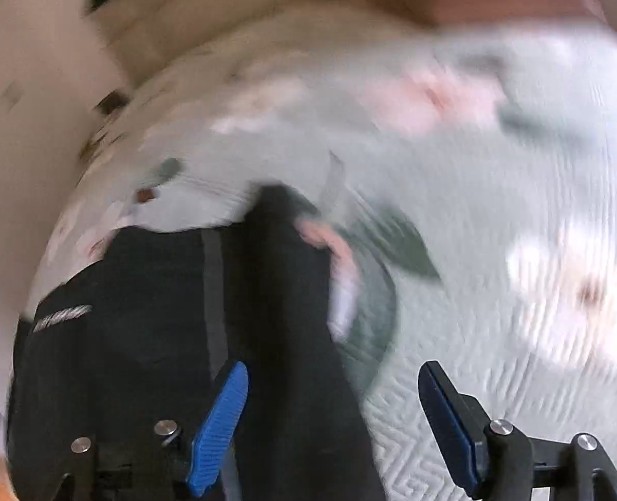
1. Give the depth of the surface at (422, 88) relative to the camera. Report lengths in cm. Number only.
35.2
2. Please report the distance between the lens and the surface at (231, 194). Report lengths in cm. Number only.
35.4
3. Judging from the image, how far is the surface at (386, 100) from the surface at (110, 157) (cm)? Number only.
72.4
4. How far away does the surface at (197, 206) sit from the point where this was shot (cm)? Number only.
37.1
5. Is the surface at (193, 168) nearer the camera than the surface at (601, 313), or is it the reverse?
surface at (601, 313)
6. How far does the surface at (386, 100) lie from the point of view of this shot (cm)? Number only.
35.9
7. Find the depth of the surface at (110, 157). Report lengths in cm. Number only.
70.6
8. Report the point-to-point distance between the surface at (193, 168) and the surface at (601, 313). Report lengths in cm. Number only.
49.8
